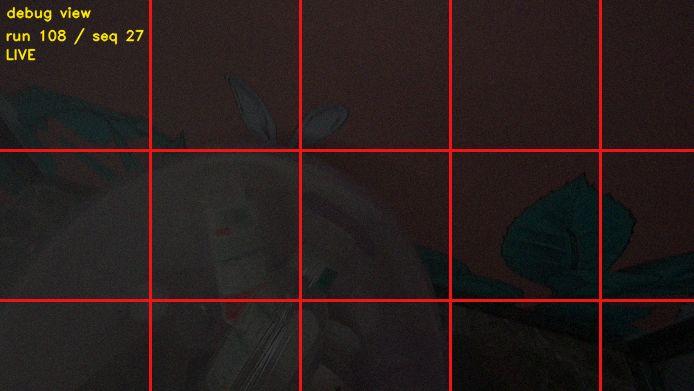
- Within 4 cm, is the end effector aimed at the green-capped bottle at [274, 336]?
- No.
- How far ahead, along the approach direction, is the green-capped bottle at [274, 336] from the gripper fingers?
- Along the gripper's pointing direction, the green-capped bottle at [274, 336] lies ahead of the fingertips by 8.6 cm.
